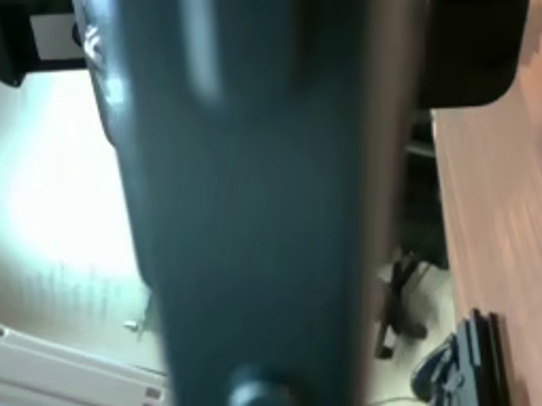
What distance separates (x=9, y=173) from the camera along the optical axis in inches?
114.85

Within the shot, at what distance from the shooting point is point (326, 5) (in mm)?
40

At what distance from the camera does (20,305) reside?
11.117 ft

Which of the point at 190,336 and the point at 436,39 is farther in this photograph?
the point at 436,39

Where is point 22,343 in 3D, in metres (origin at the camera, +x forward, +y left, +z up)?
(0.354, 0.128, -0.072)

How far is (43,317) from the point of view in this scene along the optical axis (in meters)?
3.44

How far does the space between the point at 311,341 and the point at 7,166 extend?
10.019 feet

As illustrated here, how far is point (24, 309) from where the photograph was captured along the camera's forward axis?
11.181ft

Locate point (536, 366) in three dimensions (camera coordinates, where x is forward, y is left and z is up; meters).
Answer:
(0.431, -0.169, -0.104)

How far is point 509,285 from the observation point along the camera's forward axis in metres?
0.49

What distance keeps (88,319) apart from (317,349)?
3.58 meters

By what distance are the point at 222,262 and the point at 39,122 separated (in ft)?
9.47

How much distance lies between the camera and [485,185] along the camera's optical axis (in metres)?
0.58

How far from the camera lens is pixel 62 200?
3005 millimetres

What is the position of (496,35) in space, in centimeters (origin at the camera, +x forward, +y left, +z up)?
(11.8, -3.8, 2.8)

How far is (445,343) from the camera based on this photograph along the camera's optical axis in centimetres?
51.1

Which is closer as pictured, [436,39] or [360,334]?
[360,334]

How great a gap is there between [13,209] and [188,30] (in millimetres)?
3192

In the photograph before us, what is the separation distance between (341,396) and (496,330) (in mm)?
474

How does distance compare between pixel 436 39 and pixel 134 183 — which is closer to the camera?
pixel 134 183
